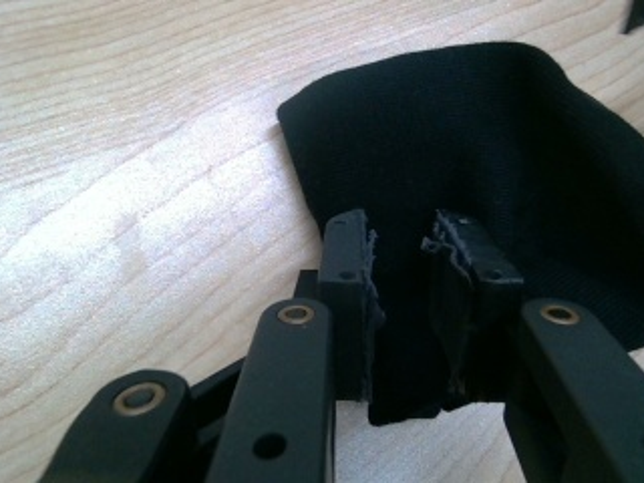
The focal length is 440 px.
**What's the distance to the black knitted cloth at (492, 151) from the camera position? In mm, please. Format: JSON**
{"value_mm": 99}

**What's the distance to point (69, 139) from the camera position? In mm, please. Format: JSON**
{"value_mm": 108}

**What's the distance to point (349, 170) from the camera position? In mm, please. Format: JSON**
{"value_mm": 98}

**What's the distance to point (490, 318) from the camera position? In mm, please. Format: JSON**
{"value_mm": 73}

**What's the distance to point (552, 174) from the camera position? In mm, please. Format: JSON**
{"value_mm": 99}

